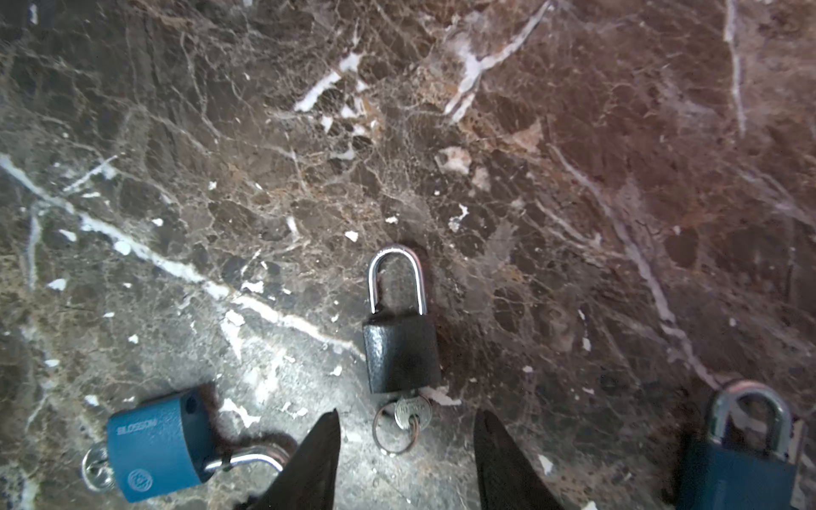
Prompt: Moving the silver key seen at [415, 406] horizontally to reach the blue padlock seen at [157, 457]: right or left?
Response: Left

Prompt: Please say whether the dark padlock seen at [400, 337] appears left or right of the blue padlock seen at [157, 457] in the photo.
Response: Right

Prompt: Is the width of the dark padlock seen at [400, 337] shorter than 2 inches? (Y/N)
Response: Y

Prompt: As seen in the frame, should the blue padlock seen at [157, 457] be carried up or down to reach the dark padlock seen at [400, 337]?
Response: Up

